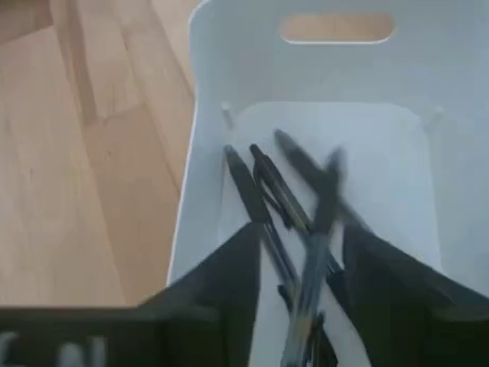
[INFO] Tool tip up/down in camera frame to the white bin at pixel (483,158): up
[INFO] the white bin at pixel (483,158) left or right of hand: right
